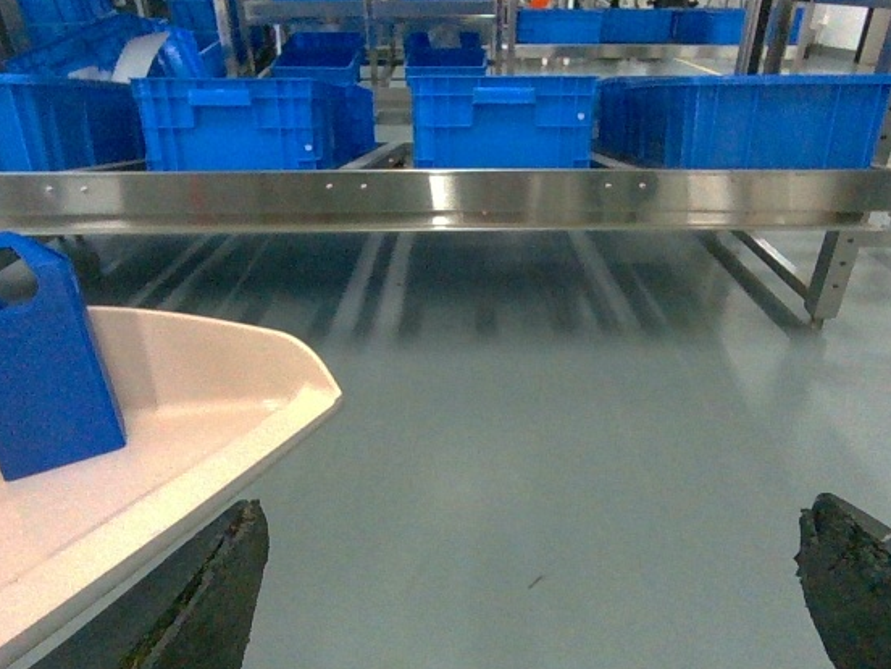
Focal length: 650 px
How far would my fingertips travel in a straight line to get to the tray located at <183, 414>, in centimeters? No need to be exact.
~23 centimeters.

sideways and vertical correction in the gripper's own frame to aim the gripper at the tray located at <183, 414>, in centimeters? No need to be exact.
Left by 14 centimeters and down by 9 centimeters.

